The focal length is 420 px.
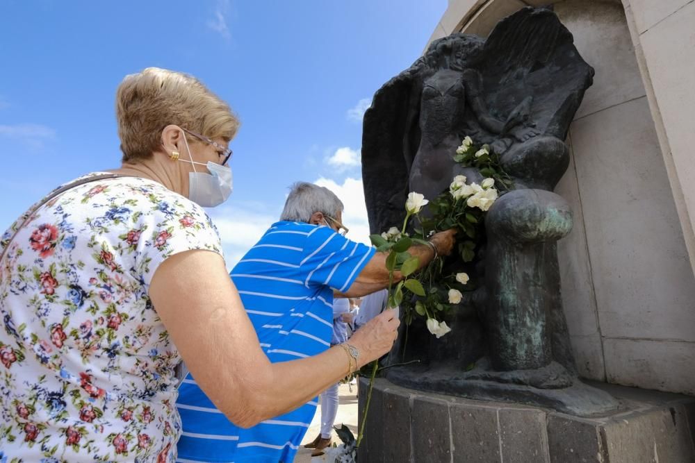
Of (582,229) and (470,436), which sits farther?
(582,229)

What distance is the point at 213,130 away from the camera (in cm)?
133

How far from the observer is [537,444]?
5.36 feet

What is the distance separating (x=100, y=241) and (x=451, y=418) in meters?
1.56

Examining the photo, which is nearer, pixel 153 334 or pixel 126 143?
pixel 153 334

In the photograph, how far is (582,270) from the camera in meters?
2.46

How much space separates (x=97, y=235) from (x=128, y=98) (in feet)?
1.72

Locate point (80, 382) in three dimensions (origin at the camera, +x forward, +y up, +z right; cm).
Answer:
(91, -32, -57)

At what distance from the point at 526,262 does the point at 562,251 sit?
0.71 m

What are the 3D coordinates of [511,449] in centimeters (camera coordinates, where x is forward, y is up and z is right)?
(167, -86, 65)

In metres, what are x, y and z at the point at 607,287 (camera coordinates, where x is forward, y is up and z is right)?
(2.34, -0.31, 1.43)

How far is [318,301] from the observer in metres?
1.70

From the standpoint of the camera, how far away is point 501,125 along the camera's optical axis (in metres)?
2.62

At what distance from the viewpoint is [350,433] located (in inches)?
96.6

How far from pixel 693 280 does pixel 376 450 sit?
1765 millimetres

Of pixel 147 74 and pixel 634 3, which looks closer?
pixel 147 74

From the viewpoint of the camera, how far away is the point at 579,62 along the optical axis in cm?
245

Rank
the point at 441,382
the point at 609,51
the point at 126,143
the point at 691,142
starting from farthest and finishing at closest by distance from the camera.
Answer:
1. the point at 609,51
2. the point at 441,382
3. the point at 691,142
4. the point at 126,143

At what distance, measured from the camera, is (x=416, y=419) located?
1979 mm

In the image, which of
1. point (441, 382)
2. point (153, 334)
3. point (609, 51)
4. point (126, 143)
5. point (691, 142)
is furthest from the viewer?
point (609, 51)

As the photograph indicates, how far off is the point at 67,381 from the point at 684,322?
2.49 metres

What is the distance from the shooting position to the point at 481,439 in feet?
5.68

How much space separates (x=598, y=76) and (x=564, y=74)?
24 cm
